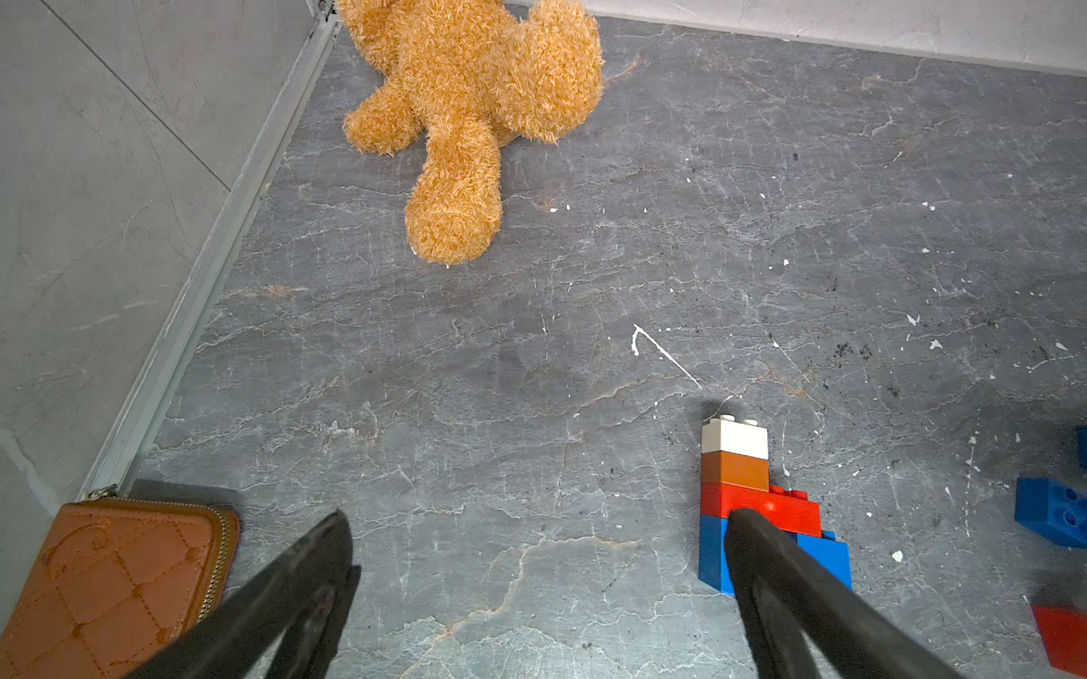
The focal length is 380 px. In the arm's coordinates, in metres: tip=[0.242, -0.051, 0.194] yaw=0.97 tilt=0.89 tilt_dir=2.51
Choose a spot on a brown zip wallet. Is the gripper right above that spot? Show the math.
Brown zip wallet: at (112, 581)
Where the gripper would land: (532, 519)
Offset right in the picture ≈ -0.240 m
Offset up in the picture ≈ -0.029 m
Picture right, in the arm's axes = (cos(yaw), sin(yaw)) = (cos(0.97), sin(0.97)) = (0.565, 0.825)
Picture up, in the arm's axes = (-sin(yaw), cos(yaw)) = (-0.825, 0.565)
Move = offset right × picture right + offset up × picture up = -0.240 × (0.565, 0.825) + (-0.029) × (-0.825, 0.565) = (-0.112, -0.214) m
Goal = tip + move = (0.242, -0.051) + (-0.112, -0.214) = (0.130, -0.265) m
Distance to move = √((-0.112)² + (-0.214)²) = 0.242 m
Lined up (within 0.02 m)? 0.242 ≥ 0.02, so no
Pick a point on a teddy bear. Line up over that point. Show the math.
Teddy bear: at (470, 89)
Where the gripper would land: (532, 519)
Offset right in the picture ≈ -0.053 m
Offset up in the picture ≈ 0.296 m
Picture right, in the arm's axes = (cos(yaw), sin(yaw)) = (cos(0.97), sin(0.97)) = (0.565, 0.825)
Picture up, in the arm's axes = (-sin(yaw), cos(yaw)) = (-0.825, 0.565)
Move = offset right × picture right + offset up × picture up = -0.053 × (0.565, 0.825) + 0.296 × (-0.825, 0.565) = (-0.274, 0.124) m
Goal = tip + move = (0.242, -0.051) + (-0.274, 0.124) = (-0.032, 0.073) m
Distance to move = √((-0.274)² + 0.124²) = 0.301 m
Already lined up (within 0.02 m)? 0.301 ≥ 0.02, so no
